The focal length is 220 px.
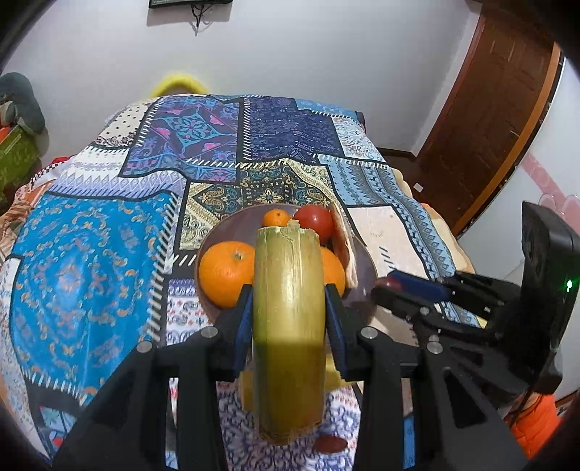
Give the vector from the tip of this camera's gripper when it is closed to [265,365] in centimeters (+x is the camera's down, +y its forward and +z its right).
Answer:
(2.4, -4.5, -1.1)

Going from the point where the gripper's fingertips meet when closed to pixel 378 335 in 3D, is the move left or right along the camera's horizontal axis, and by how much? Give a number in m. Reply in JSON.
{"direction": "right", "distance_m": 0.033}

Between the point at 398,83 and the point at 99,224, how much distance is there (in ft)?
6.113

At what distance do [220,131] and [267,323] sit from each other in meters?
0.399

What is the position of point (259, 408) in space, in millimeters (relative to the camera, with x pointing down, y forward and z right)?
(83, 81, -15)

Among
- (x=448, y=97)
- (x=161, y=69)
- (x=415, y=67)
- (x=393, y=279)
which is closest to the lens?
(x=393, y=279)

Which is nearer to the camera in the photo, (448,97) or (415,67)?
(415,67)

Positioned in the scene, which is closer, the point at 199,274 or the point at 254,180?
the point at 199,274

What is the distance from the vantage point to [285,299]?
0.092 metres

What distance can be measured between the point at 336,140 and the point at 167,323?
1.492 feet

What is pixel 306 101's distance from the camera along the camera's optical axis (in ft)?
1.632

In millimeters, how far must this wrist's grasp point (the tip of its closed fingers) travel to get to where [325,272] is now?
61

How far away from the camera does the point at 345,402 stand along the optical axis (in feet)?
0.519

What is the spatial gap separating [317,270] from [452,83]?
7.436 feet

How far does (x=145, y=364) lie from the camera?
0.173 feet

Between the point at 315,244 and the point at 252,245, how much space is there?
0.494ft

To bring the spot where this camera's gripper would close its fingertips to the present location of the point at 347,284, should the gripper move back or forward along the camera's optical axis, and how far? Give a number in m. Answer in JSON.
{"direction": "forward", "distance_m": 0.067}

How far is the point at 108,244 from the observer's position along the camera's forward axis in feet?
0.616

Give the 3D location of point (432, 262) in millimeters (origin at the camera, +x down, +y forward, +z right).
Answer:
(47, 299, 224)

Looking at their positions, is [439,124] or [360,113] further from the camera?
[439,124]

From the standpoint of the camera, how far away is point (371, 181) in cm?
42.0

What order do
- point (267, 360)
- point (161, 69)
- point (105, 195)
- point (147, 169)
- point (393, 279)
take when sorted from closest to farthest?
point (267, 360) → point (393, 279) → point (105, 195) → point (147, 169) → point (161, 69)

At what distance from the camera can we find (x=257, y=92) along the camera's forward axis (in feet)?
3.546

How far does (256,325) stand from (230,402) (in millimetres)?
119

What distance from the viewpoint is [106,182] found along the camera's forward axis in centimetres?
23.5

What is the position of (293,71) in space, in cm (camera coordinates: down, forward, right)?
(-92.5, 103.3, 1.4)

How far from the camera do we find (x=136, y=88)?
2.471 feet
